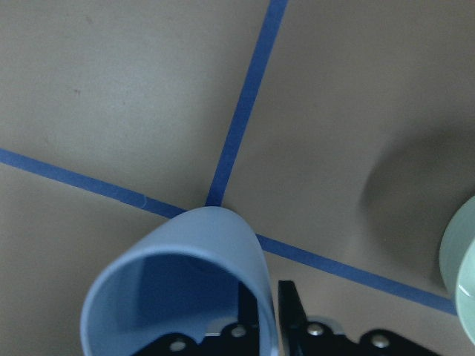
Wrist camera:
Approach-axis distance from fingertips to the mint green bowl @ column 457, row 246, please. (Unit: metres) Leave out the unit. 0.034
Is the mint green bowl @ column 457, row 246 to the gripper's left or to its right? right
